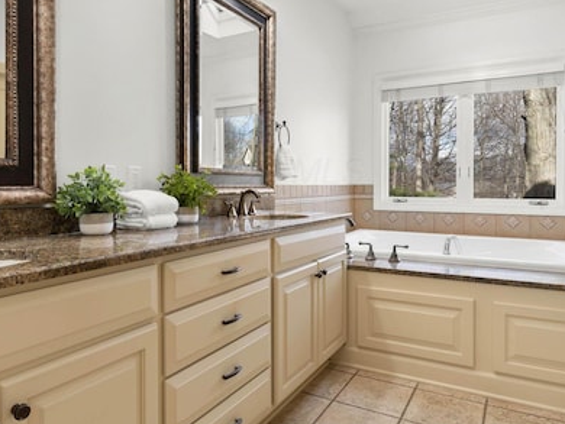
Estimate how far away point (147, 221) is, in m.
1.616
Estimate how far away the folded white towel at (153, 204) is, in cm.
163.0
